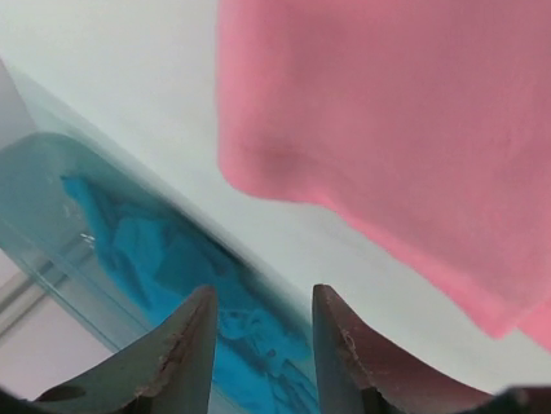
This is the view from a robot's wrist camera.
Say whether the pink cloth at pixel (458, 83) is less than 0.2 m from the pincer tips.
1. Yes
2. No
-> 1
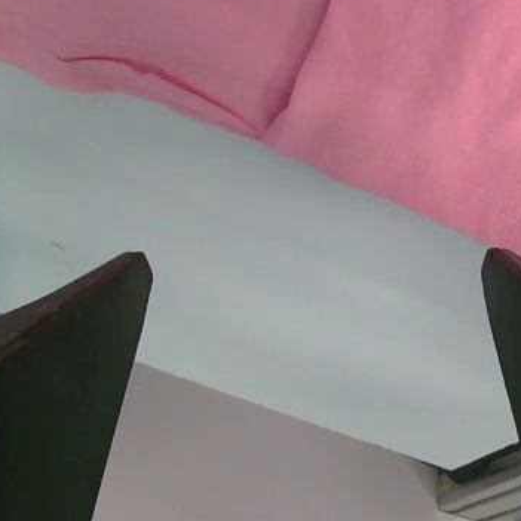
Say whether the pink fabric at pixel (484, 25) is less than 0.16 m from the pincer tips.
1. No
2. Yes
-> 2
